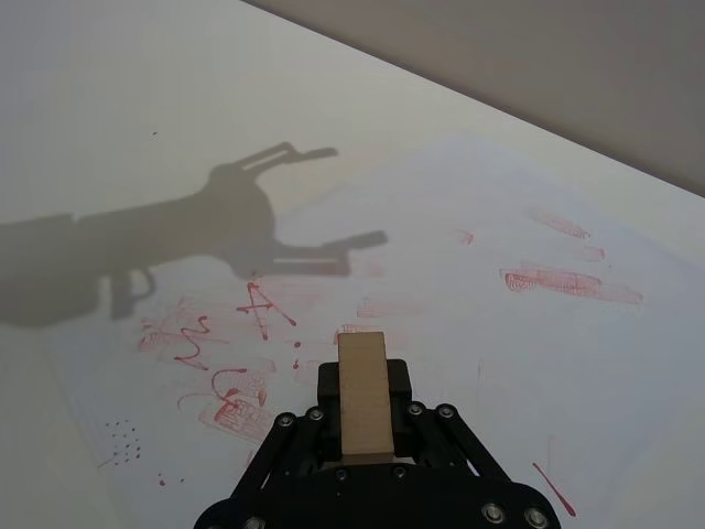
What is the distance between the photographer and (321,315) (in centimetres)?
22.9

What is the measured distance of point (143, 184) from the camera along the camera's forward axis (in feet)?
0.945

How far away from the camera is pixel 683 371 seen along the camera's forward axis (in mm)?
213

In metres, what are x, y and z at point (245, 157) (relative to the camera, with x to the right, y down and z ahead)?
(-0.078, -0.076, 0.306)

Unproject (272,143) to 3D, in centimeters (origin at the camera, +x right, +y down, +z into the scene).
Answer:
(-6.0, -8.8, 31.6)

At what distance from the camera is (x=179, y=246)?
25.7 centimetres

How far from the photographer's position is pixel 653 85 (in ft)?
0.958

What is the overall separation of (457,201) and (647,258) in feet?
0.384

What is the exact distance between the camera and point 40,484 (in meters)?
0.185

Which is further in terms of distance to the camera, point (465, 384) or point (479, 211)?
point (479, 211)

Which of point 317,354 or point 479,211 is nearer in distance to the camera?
point 317,354

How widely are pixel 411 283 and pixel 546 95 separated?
215mm

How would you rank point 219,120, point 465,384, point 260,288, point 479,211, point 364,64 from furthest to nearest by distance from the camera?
point 364,64 → point 219,120 → point 479,211 → point 260,288 → point 465,384

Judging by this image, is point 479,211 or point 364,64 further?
point 364,64

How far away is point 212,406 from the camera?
0.202 m

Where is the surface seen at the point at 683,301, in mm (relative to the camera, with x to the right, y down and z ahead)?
(183, 21, 239)

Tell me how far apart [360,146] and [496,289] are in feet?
0.478

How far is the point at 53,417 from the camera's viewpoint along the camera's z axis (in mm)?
205

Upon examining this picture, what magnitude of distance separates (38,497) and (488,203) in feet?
0.915

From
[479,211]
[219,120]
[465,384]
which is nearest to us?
[465,384]

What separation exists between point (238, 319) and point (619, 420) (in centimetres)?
19.1

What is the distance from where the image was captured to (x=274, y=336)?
0.222 metres

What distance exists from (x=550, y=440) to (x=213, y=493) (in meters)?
0.148
